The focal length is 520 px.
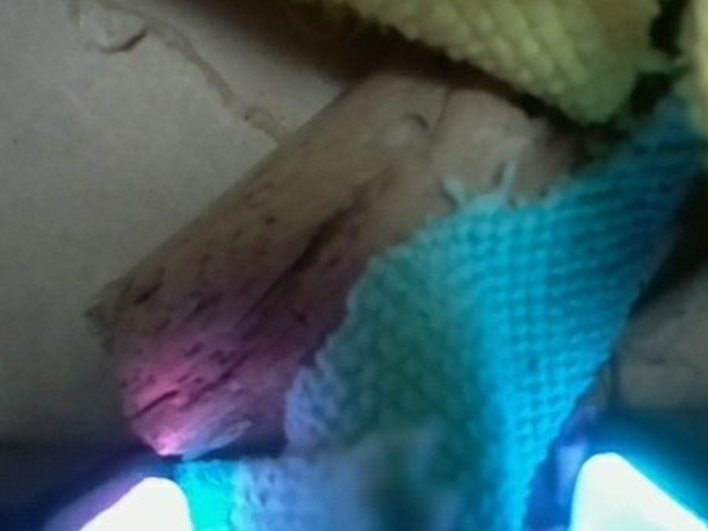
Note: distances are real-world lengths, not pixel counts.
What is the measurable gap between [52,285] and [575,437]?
2.53 inches

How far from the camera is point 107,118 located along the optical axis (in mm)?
56

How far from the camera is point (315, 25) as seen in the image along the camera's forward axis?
0.058m

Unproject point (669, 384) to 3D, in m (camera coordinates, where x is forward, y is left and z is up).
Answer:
(0.063, -0.040, -0.015)

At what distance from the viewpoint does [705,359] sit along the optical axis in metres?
0.063

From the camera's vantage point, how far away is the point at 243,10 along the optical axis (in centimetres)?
5.7

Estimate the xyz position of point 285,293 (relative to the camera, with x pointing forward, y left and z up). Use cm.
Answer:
(5.3, 0.7, -0.3)

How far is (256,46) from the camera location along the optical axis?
0.057m

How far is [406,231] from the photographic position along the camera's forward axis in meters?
0.050

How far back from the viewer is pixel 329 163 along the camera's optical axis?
0.172 feet

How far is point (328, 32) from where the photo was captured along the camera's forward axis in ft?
0.191

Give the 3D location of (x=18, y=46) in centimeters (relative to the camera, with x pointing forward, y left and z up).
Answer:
(5.4, 3.6, 2.4)

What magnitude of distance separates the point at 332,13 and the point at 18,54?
1.36 inches

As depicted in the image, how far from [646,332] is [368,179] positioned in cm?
4.0

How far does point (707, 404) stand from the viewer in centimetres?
6.4

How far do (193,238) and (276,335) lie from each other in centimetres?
1.4
